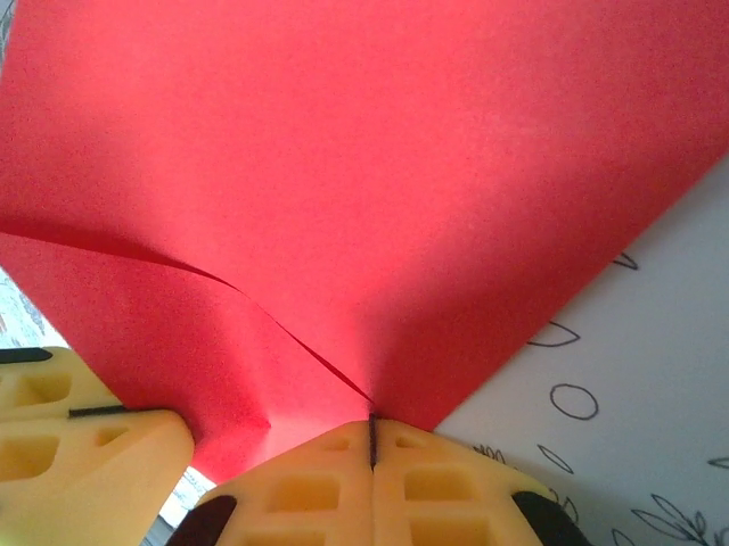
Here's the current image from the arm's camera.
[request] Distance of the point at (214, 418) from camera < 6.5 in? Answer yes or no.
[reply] Yes.
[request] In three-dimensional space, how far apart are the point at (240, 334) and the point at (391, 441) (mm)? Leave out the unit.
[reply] 41
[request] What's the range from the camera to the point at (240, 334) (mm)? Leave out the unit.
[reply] 99
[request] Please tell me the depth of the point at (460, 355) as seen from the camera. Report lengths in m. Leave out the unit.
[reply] 0.070
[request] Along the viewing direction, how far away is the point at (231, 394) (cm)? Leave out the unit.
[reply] 10.5
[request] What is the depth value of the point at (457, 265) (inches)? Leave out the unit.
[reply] 2.5
